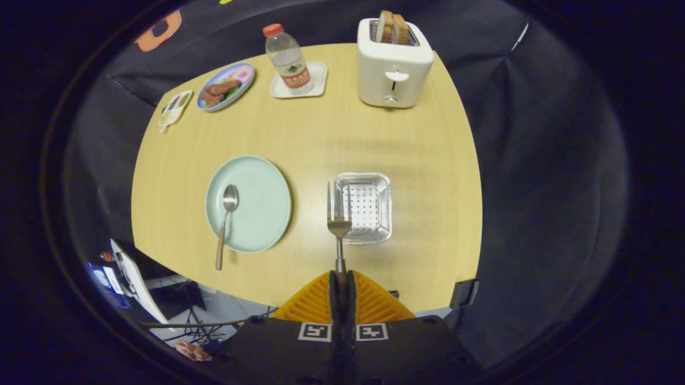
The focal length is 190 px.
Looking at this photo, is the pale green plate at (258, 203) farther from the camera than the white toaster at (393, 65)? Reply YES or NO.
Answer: YES
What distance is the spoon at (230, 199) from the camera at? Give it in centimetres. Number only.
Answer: 33.8
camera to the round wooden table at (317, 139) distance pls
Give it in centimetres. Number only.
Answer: 36.2
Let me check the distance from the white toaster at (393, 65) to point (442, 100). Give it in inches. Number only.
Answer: 8.5
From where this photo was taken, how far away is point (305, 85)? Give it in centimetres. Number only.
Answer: 34.6
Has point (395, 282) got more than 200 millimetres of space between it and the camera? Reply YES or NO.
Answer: YES
